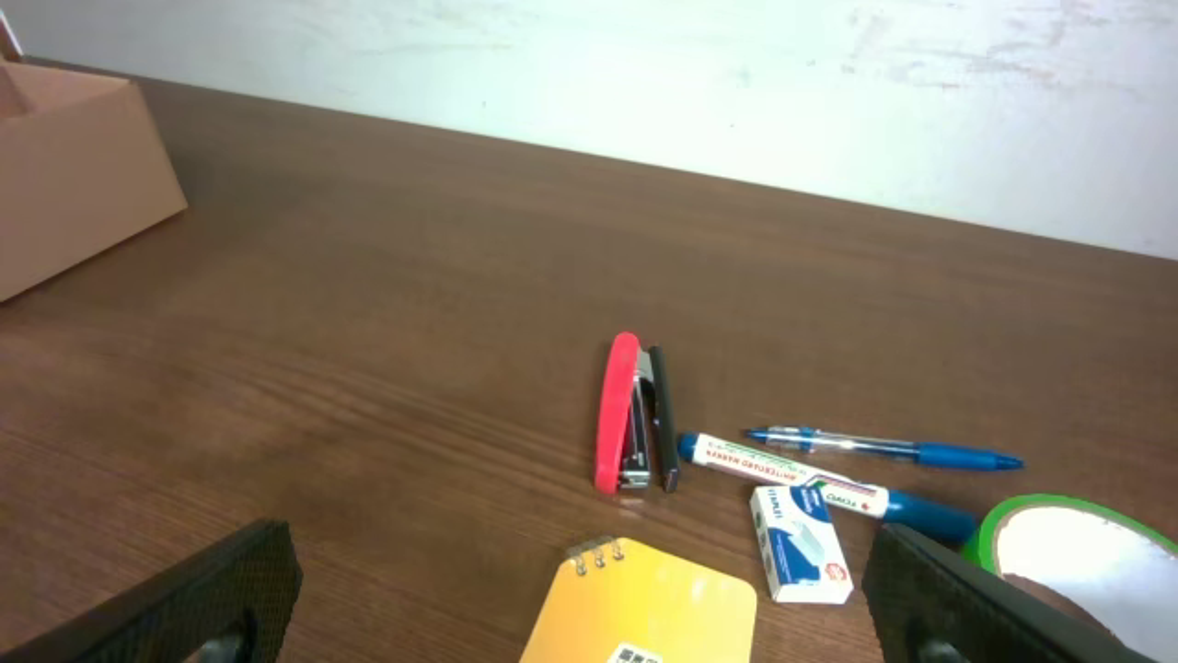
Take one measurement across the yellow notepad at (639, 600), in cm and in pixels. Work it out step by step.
True size ≈ 8.6 cm
Endpoints: (545, 600), (757, 600)
Size in pixels = 757 − 545 = 212 px
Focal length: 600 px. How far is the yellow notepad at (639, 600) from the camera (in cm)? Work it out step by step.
Depth = focal length × true size / size in pixels = 600 × 8.6 / 212 = 24.3 cm
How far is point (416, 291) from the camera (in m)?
0.421
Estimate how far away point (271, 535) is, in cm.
8.8
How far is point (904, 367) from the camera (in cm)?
38.0
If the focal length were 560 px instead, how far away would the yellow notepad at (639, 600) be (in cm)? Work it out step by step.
Depth = focal length × true size / size in pixels = 560 × 8.6 / 212 = 22.7 cm
